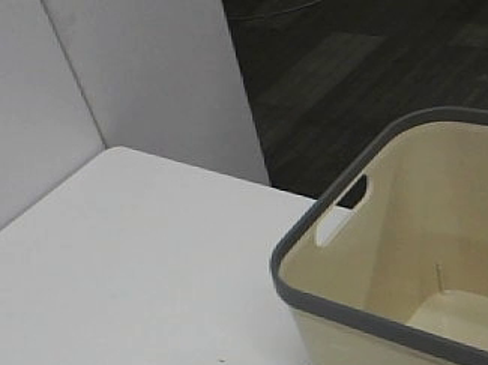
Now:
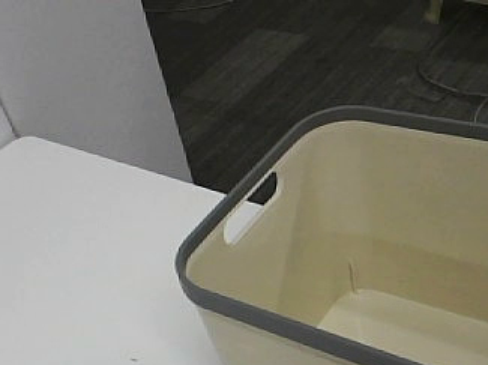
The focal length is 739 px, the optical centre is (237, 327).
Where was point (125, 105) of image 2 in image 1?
[207, 113]
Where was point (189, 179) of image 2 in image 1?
[269, 184]
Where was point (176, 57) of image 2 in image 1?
[252, 63]
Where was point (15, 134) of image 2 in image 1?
[105, 144]
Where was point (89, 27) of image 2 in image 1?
[174, 39]
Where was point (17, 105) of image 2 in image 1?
[106, 117]
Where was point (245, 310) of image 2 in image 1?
[339, 310]
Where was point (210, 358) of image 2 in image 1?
[297, 358]
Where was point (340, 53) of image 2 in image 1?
[418, 53]
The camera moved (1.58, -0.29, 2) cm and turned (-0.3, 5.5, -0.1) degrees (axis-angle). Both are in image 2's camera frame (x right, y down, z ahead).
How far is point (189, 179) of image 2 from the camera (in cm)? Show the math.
In image 1: (269, 184)
Lens distortion: small
Without the rotation = (269, 184) rotated by (0.3, -5.5, 0.1) degrees = (198, 180)
Parallax in x = 198 - 189 = 9 px, too small to triangulate
Estimated depth ≈ 165.6 cm
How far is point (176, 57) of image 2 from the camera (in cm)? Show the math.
In image 1: (252, 63)
Lens distortion: small
Without the rotation = (252, 63) rotated by (0.3, -5.5, 0.1) degrees = (181, 58)
Parallax in x = 181 - 176 = 5 px, too small to triangulate
Estimated depth ≈ 280.0 cm
